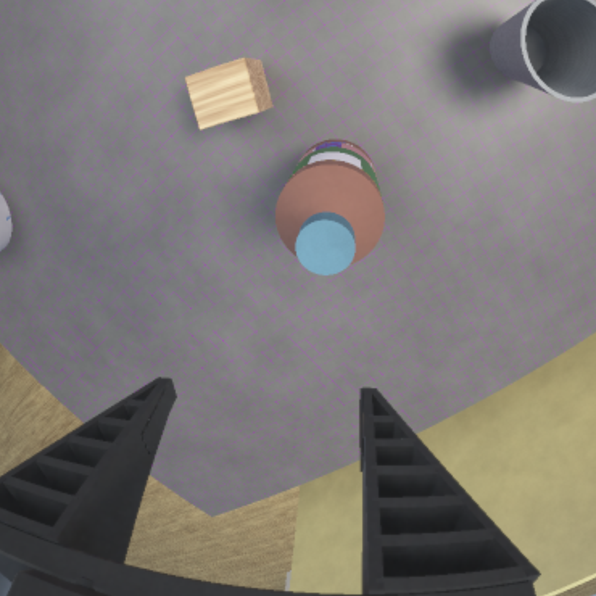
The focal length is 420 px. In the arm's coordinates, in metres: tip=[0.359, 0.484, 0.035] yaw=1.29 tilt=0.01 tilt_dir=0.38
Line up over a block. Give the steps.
Block: pixel (229, 92)
Where the gripper would land: (307, 227)
Gap right in the picture ~ -0.062 m
Gap up in the picture ~ 0.064 m
Picture right, in the arm's axes = (cos(yaw), sin(yaw)) = (cos(1.29), sin(1.29)) = (0.277, 0.961)
Picture up, in the arm's axes = (-sin(yaw), cos(yaw)) = (-0.961, 0.277)
Move = gap right * picture right + gap up * picture up = -0.062 * (0.277, 0.961) + 0.064 * (-0.961, 0.277) = (-0.079, -0.042) m
Goal = tip + move = (0.359, 0.484) + (-0.079, -0.042) = (0.280, 0.442) m
Distance to move = sqrt((-0.079)**2 + (-0.042)**2) = 0.089 m
Lined up to begin with (within 0.02 m)? 0.089 >= 0.02, so no
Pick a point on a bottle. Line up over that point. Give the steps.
Bottle: pixel (331, 200)
Where the gripper would land: (307, 227)
Gap right in the picture ~ 0.011 m
Gap up in the picture ~ 0.006 m
Picture right, in the arm's axes = (cos(yaw), sin(yaw)) = (cos(1.29), sin(1.29)) = (0.277, 0.961)
Picture up, in the arm's axes = (-sin(yaw), cos(yaw)) = (-0.961, 0.277)
Move = gap right * picture right + gap up * picture up = 0.011 * (0.277, 0.961) + 0.006 * (-0.961, 0.277) = (-0.003, 0.012) m
Goal = tip + move = (0.359, 0.484) + (-0.003, 0.012) = (0.356, 0.496) m
Distance to move = sqrt((-0.003)**2 + 0.012**2) = 0.012 m
Lined up to begin with (within 0.02 m)? 0.012 < 0.02, so yes
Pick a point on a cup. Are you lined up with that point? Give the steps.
Cup: pixel (559, 47)
Where the gripper would land: (307, 227)
Gap right in the picture ~ 0.181 m
Gap up in the picture ~ 0.112 m
Picture right, in the arm's axes = (cos(yaw), sin(yaw)) = (cos(1.29), sin(1.29)) = (0.277, 0.961)
Picture up, in the arm's axes = (-sin(yaw), cos(yaw)) = (-0.961, 0.277)
Move = gap right * picture right + gap up * picture up = 0.181 * (0.277, 0.961) + 0.112 * (-0.961, 0.277) = (-0.057, 0.205) m
Goal = tip + move = (0.359, 0.484) + (-0.057, 0.205) = (0.302, 0.689) m
Distance to move = sqrt((-0.057)**2 + 0.205**2) = 0.213 m
Lined up (within 0.02 m)? 0.213 >= 0.02, so no
